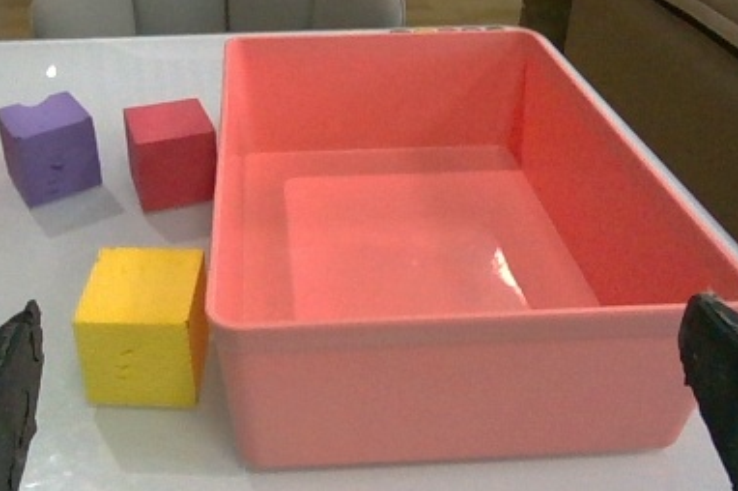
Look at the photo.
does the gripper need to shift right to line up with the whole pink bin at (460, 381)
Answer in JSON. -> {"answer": true}
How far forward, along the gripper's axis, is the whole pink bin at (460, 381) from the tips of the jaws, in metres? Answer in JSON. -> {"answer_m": 0.168}
